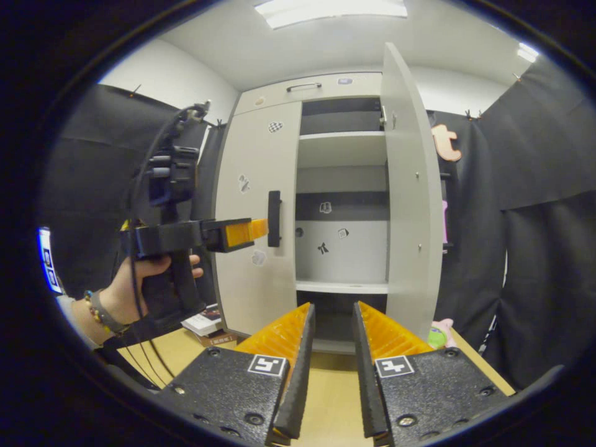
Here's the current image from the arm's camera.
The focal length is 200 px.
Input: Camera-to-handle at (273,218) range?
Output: 0.463 m.
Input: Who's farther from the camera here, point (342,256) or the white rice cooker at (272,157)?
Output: I can't tell, because I don't see any white rice cooker.
